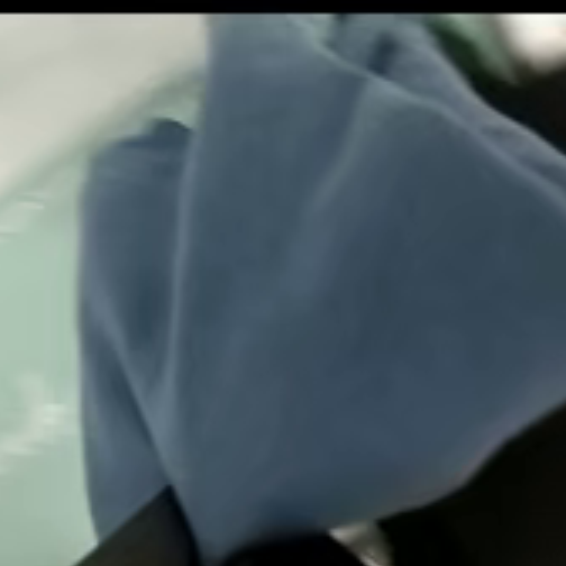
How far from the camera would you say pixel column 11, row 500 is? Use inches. That's 19.9 inches.
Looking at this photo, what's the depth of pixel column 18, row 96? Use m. Roughly 0.455 metres.
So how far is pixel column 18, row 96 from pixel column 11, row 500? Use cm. Roughly 26.7 centimetres.
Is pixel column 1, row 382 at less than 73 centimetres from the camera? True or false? true
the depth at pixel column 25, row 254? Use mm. I'd estimate 471 millimetres.
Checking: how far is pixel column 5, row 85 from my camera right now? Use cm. Estimated at 45.5 centimetres.
